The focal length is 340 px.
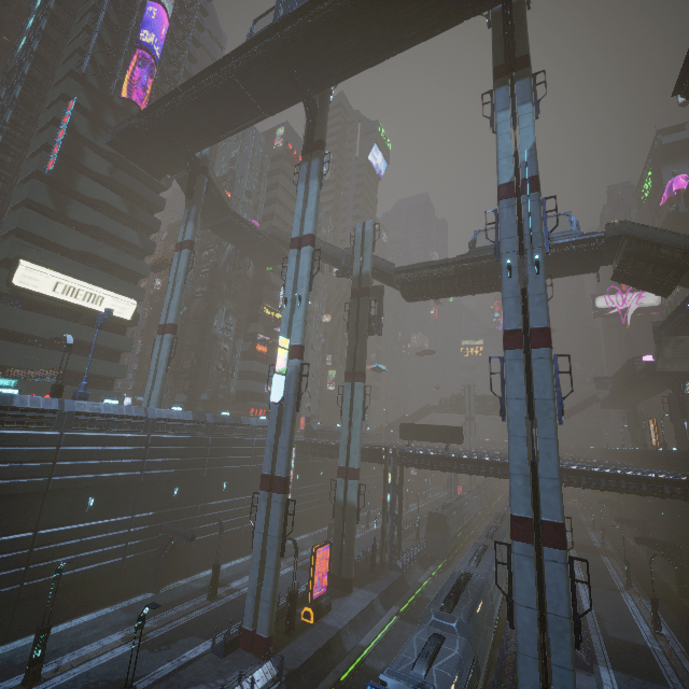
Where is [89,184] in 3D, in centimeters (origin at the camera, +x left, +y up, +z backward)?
(2628, 1650, -3556)

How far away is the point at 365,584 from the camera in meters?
31.6

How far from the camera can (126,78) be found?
39469 millimetres

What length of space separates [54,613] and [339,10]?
145 ft

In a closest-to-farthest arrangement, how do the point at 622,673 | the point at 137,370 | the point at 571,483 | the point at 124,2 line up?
the point at 622,673 → the point at 571,483 → the point at 124,2 → the point at 137,370

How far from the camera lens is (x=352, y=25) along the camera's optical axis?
80.0 ft

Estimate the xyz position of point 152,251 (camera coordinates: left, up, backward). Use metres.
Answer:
(22.87, 11.08, -41.00)

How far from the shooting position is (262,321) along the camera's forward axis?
5444 cm

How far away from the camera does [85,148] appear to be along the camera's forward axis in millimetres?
35375

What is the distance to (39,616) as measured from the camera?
842 inches

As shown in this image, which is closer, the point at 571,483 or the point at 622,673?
the point at 622,673

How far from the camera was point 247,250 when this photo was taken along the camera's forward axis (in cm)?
5091

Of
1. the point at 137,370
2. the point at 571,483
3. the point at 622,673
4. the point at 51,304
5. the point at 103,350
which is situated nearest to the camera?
the point at 622,673

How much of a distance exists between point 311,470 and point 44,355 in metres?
32.2

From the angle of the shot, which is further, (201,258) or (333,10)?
(201,258)

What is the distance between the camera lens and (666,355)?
133 feet

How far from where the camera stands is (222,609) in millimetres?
25406

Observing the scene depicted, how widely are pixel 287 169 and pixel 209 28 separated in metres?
23.7

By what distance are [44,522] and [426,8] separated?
4184 cm

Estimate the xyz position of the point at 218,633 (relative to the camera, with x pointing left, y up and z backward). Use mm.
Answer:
(8273, -18905, -22531)

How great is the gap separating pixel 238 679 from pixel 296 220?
29194mm

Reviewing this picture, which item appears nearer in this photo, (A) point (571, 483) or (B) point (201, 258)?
(A) point (571, 483)

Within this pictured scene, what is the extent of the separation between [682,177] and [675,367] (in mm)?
46755
